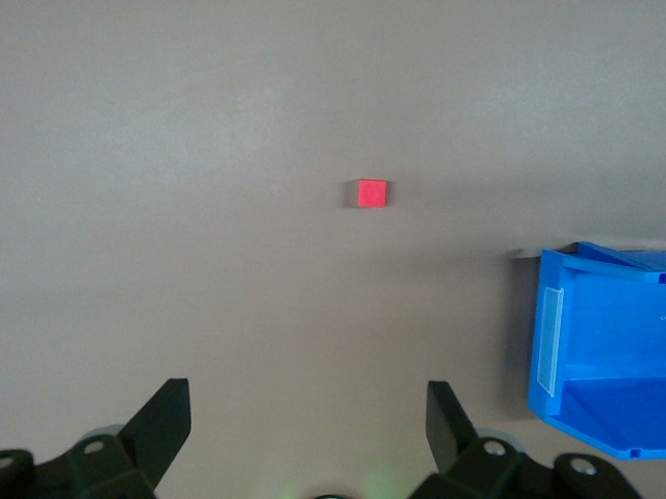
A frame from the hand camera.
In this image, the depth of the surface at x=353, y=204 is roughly 55.2 centimetres.
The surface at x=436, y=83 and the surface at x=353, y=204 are 18.9 centimetres apart.
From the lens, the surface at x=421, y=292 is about 57.9 centimetres away.
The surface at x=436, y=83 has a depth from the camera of 52.1 centimetres.
